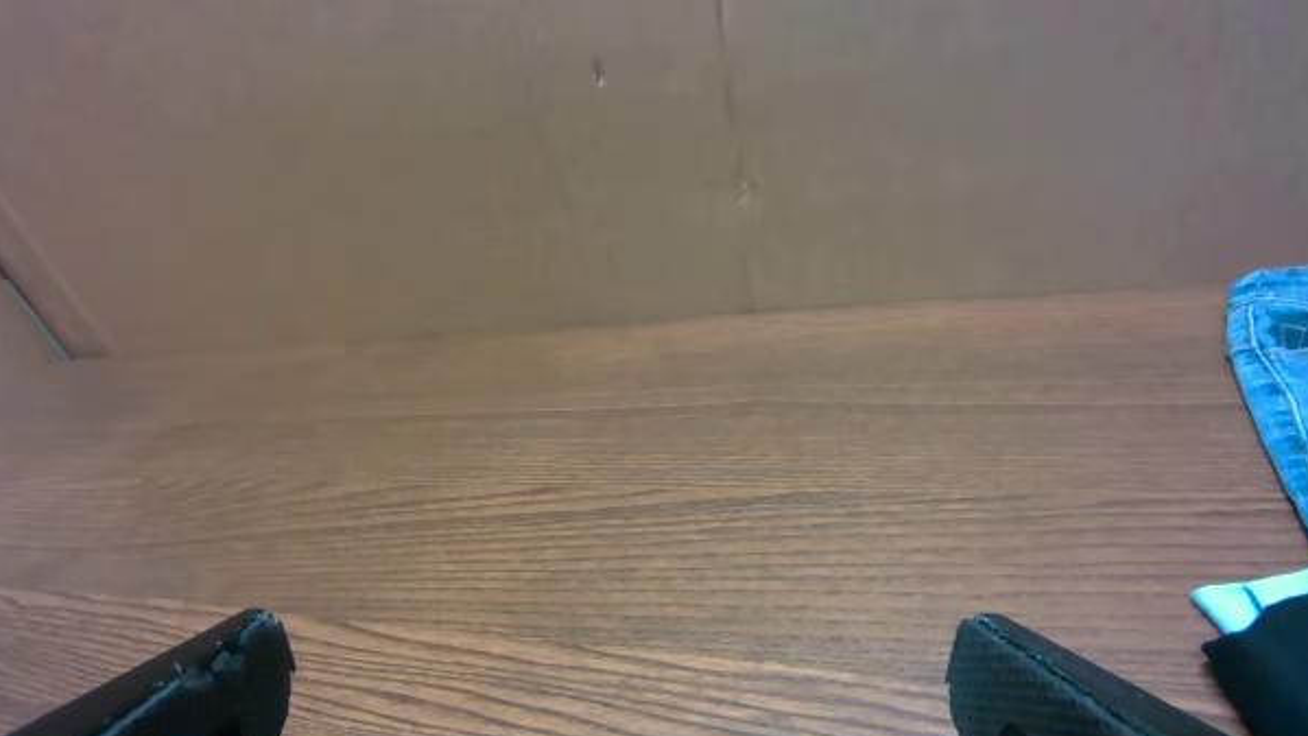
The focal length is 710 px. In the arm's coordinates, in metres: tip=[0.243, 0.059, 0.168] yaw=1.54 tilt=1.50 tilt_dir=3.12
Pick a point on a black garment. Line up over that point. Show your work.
Black garment: at (1278, 665)
Going straight down, the gripper lands: below the image
Offset right in the image ≈ 0.193 m
Offset up in the image ≈ 0.097 m
Image right, in the arm's axes = (cos(yaw), sin(yaw)) = (cos(1.54), sin(1.54)) = (0.031, 1.000)
Image up, in the arm's axes = (-sin(yaw), cos(yaw)) = (-1.000, 0.031)
Move = offset right × image right + offset up × image up = 0.193 × (0.031, 1.000) + 0.097 × (-1.000, 0.031) = (-0.091, 0.196) m
Goal = tip + move = (0.243, 0.059) + (-0.091, 0.196) = (0.152, 0.255) m
Length of the move = √((-0.091)² + 0.196²) = 0.216 m
Already lined up (within 0.02 m)? 0.216 ≥ 0.02, so no
